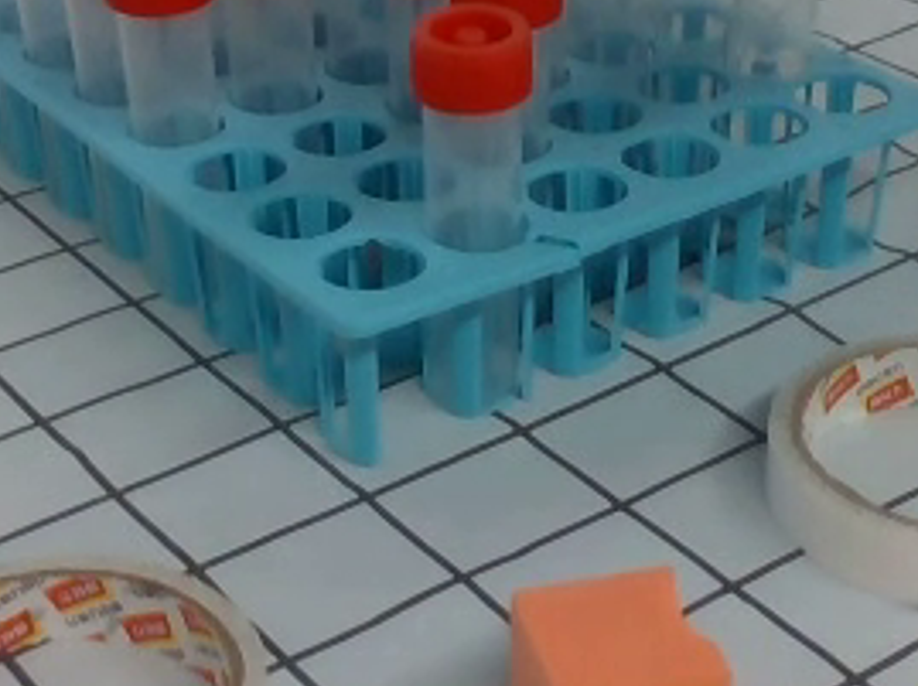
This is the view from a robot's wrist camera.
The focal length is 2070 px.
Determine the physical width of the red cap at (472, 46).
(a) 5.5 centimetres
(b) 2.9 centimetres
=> (b) 2.9 centimetres
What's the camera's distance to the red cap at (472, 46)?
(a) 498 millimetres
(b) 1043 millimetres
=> (a) 498 millimetres
